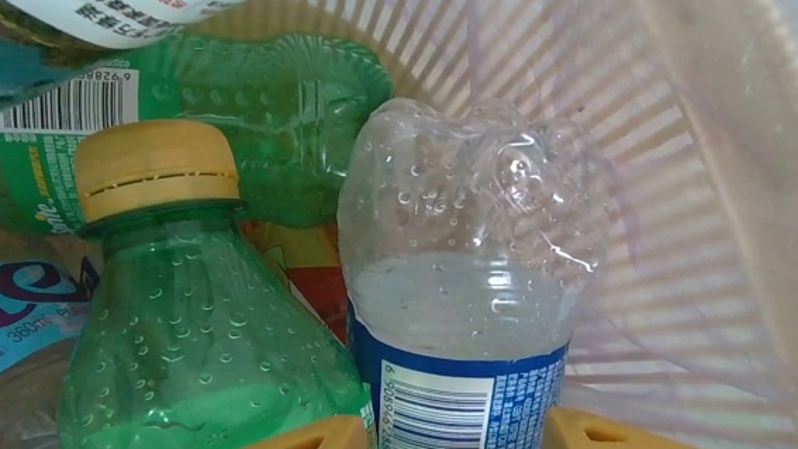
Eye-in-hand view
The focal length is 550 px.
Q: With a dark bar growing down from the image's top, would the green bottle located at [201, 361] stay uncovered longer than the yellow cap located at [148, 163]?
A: yes
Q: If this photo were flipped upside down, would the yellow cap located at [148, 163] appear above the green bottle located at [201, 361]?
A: no
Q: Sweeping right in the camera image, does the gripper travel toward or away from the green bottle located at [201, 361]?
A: away from
